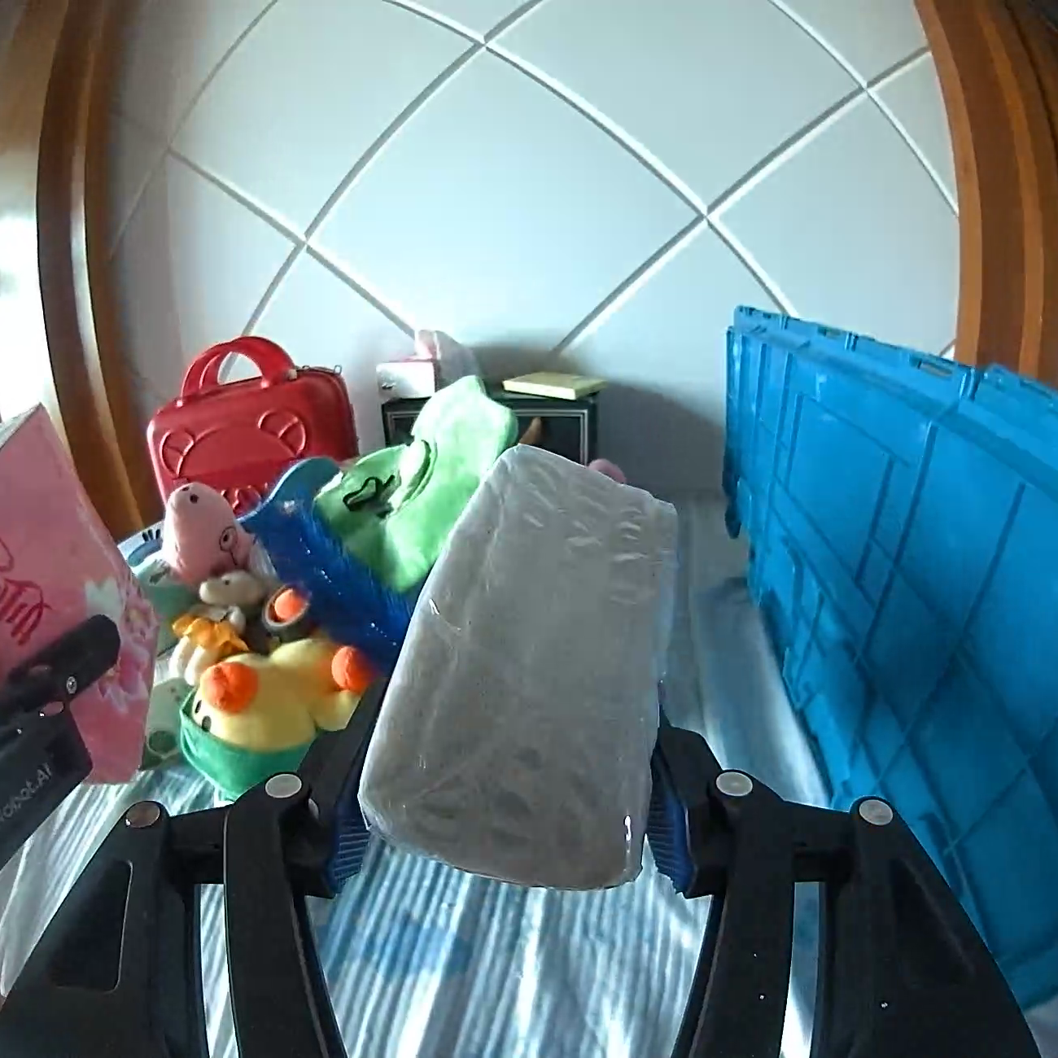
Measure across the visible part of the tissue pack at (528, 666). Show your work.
Real size ≈ 4.8 cm
Edge pixels: (405, 642), (658, 693)
Apparent size = √((658 − 405)² + (693 − 642)²) = 258 px
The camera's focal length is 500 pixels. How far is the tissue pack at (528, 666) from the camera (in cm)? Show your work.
Depth = focal length × real size ÷ apparent size = 500 × 4.8 ÷ 258 = 9.3 cm
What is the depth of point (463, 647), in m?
0.089
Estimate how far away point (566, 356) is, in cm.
70.3
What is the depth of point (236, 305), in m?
0.713
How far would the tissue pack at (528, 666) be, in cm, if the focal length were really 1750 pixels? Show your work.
Depth = focal length × real size ÷ apparent size = 1750 × 4.8 ÷ 258 = 32.6 cm
